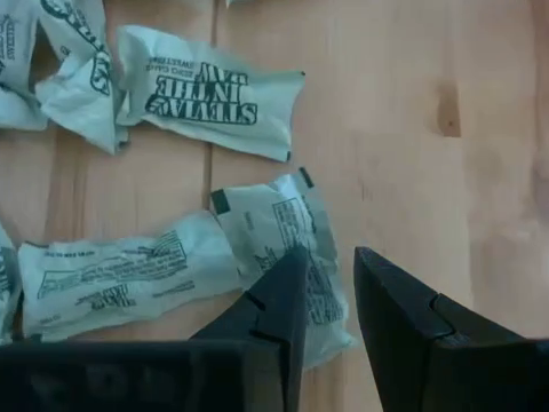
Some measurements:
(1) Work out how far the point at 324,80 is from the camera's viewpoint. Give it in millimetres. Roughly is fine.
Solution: It's roughly 125 mm from the lens.
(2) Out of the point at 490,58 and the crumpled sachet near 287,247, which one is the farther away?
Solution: The more distant is the point at 490,58.
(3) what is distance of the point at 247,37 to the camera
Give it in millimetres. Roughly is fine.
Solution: Maybe 126 mm.
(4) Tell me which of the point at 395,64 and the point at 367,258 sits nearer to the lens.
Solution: The point at 367,258, by the look of it.
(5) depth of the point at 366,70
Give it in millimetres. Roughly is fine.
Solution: 127 mm from the camera.
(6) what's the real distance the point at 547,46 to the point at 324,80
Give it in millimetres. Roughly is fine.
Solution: Estimated: 92 mm.
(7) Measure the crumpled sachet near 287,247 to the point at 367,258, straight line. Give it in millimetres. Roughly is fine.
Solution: Around 24 mm, point to point.
